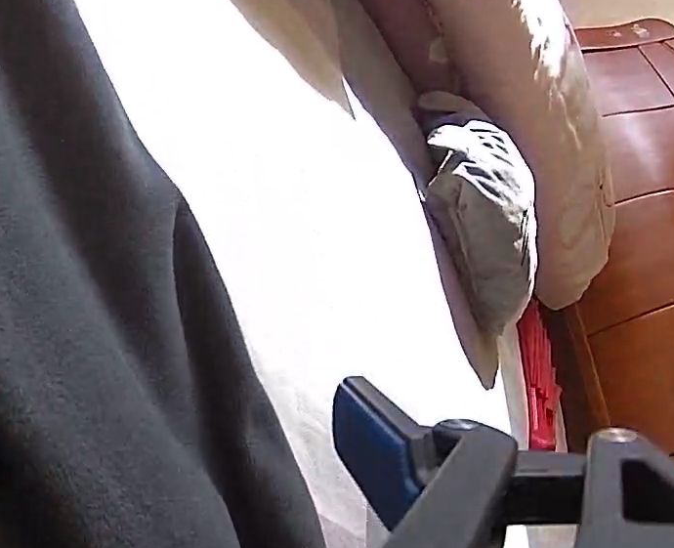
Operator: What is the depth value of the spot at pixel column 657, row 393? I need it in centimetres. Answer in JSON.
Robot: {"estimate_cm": 106.2}
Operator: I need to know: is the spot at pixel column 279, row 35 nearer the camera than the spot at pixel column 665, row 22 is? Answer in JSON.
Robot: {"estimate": true}
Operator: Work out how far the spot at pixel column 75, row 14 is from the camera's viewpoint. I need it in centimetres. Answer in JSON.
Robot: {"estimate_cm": 19.3}
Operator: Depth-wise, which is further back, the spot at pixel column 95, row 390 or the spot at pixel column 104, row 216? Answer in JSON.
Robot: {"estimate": "spot at pixel column 104, row 216"}
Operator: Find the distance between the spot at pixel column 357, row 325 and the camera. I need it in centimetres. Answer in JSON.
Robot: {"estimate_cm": 37.8}
